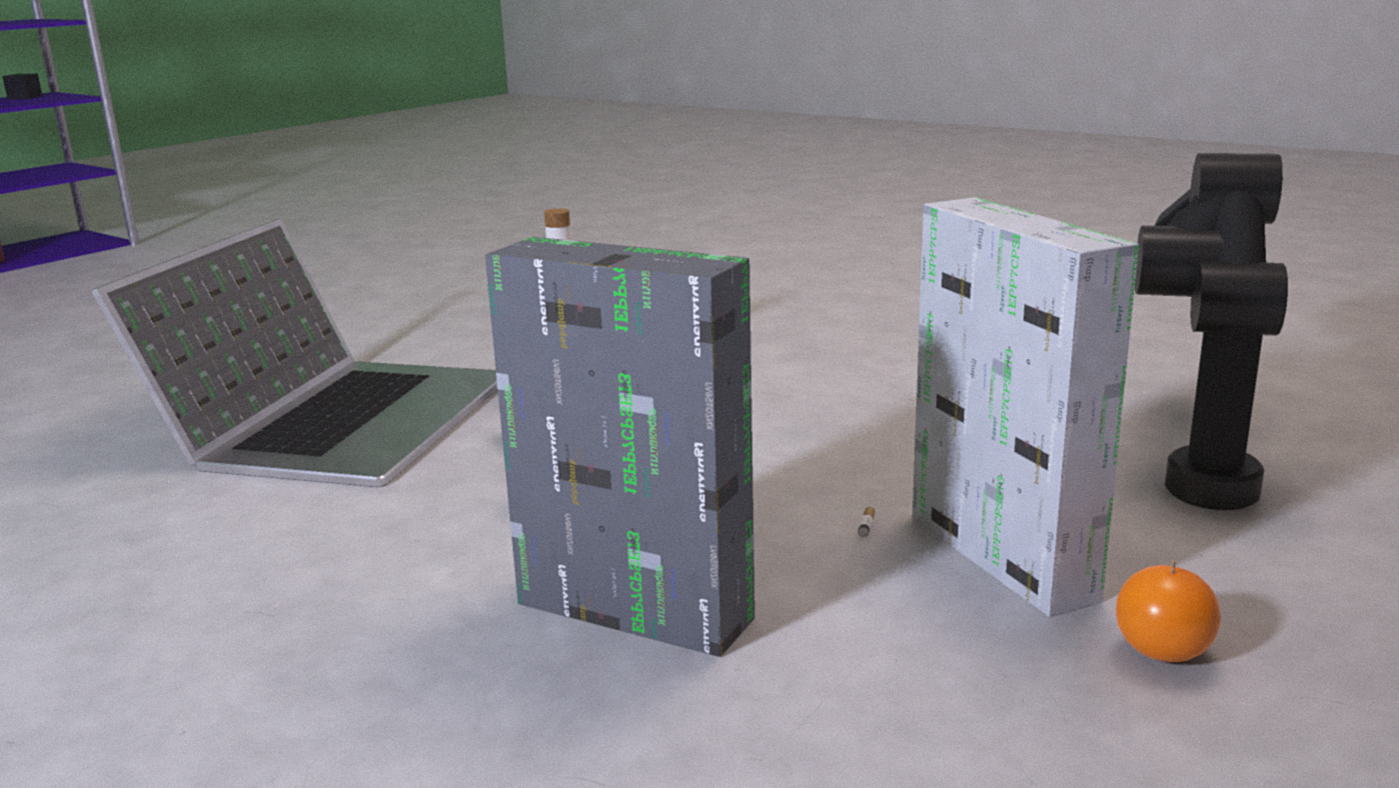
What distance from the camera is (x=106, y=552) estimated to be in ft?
3.730

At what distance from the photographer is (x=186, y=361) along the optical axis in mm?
1338

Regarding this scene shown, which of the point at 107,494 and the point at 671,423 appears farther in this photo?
the point at 107,494

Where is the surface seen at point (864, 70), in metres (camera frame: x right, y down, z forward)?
(0.506, -0.988, 3.667)

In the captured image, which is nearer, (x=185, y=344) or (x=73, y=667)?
(x=73, y=667)

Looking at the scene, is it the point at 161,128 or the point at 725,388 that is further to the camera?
the point at 161,128

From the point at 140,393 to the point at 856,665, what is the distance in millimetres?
1072

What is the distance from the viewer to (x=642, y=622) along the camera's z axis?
965 millimetres

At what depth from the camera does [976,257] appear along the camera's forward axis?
3.244 ft

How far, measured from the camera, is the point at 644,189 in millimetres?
2738

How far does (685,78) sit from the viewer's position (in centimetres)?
409.0

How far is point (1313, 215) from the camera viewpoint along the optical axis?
7.543ft

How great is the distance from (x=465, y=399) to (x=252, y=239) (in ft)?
1.121

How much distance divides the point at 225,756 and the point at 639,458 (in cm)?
36.0

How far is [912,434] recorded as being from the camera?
53.08 inches

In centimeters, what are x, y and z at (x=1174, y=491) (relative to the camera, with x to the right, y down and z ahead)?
(46.5, 9.5, 117.4)

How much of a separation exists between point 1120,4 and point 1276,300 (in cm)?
235.3
